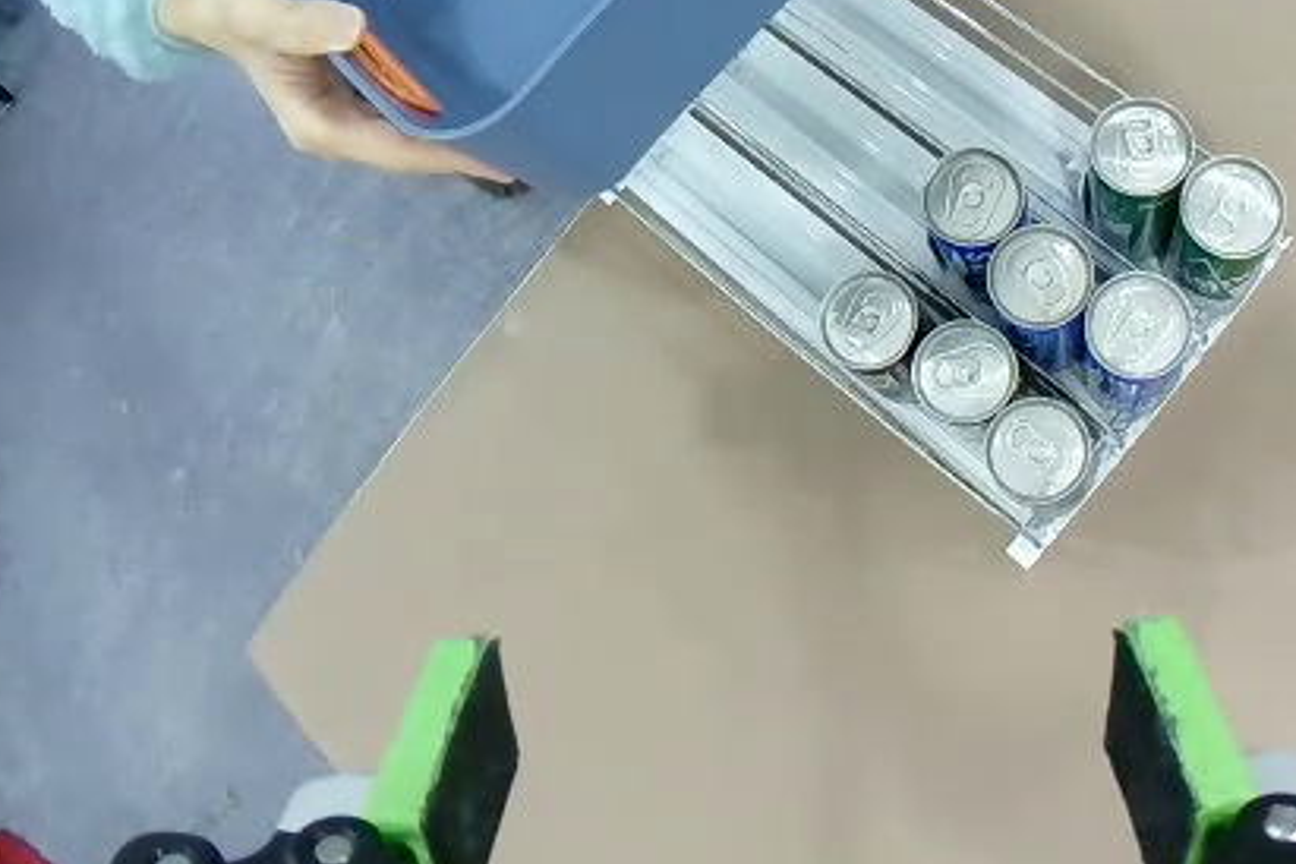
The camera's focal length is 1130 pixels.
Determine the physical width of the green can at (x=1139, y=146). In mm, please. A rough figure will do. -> about 45 millimetres
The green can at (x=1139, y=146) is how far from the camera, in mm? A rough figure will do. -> about 537 millimetres
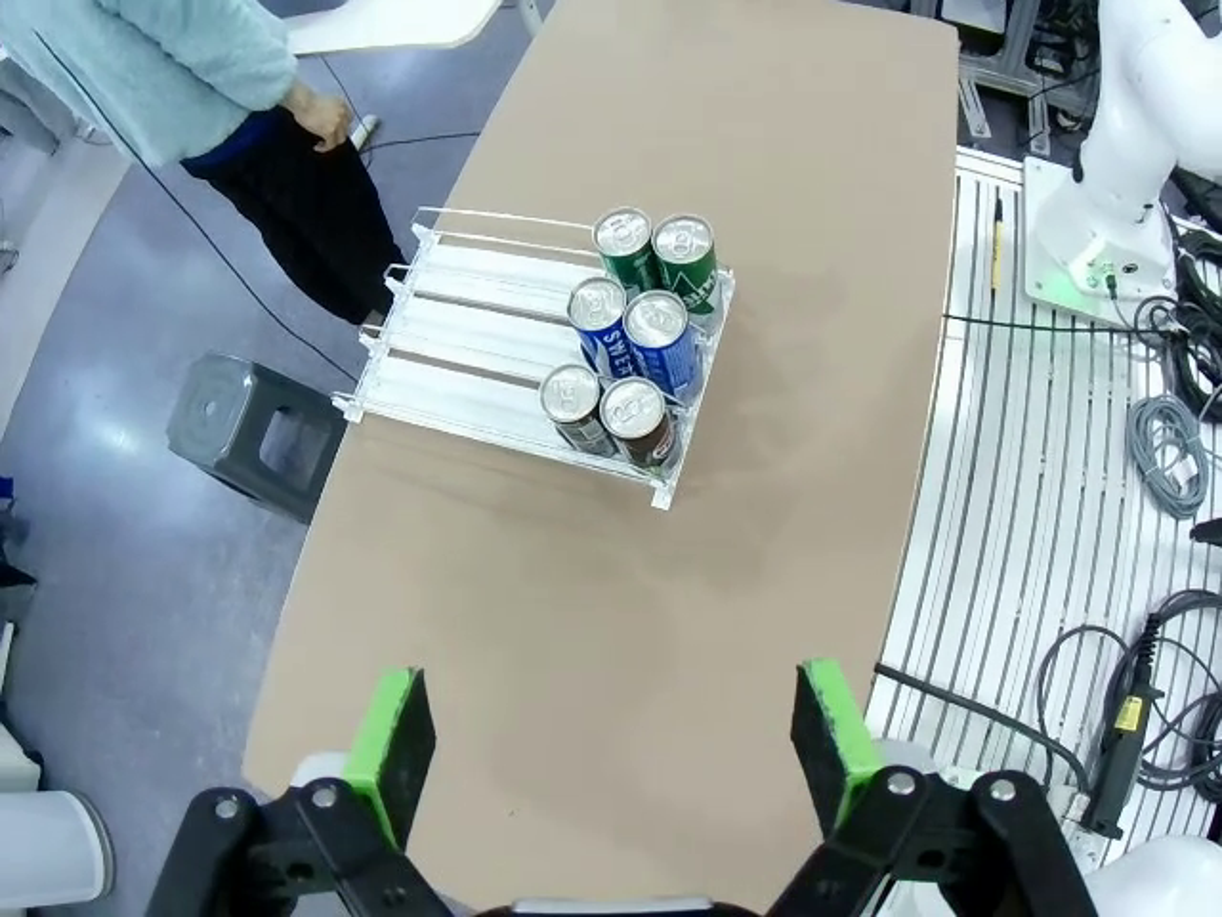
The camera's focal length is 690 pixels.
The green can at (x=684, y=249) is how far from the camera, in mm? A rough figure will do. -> about 551 millimetres
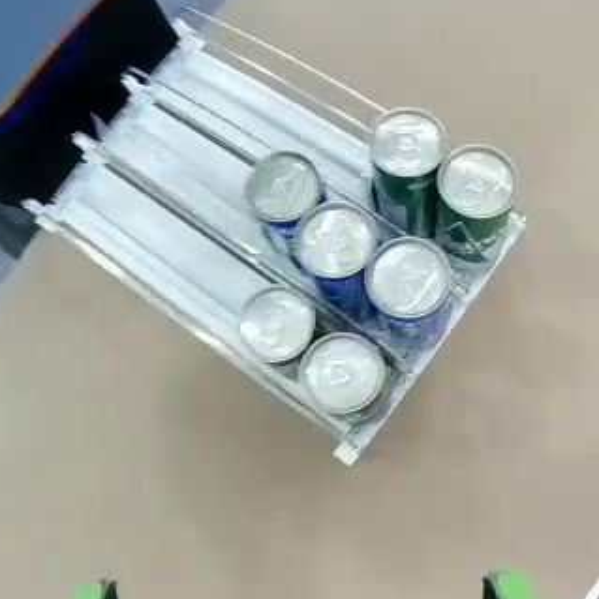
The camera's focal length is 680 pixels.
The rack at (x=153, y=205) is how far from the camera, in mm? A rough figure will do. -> about 599 millimetres
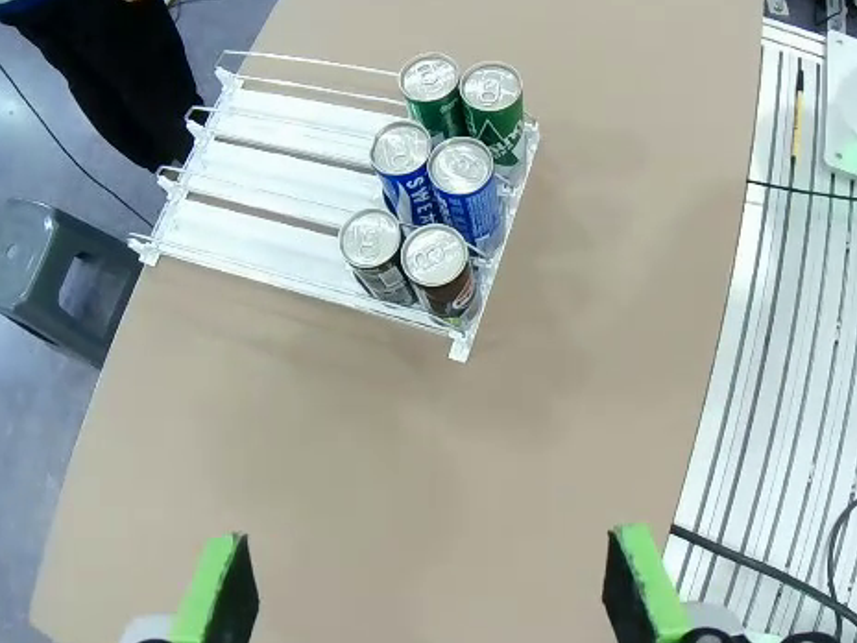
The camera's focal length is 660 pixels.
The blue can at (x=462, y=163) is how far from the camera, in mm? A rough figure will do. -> about 505 millimetres
